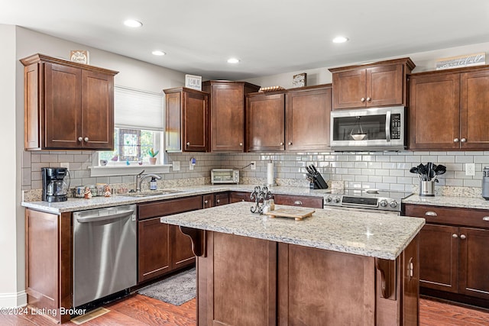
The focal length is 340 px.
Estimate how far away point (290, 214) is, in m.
2.296
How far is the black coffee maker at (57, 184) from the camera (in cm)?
308.8
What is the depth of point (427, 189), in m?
3.631
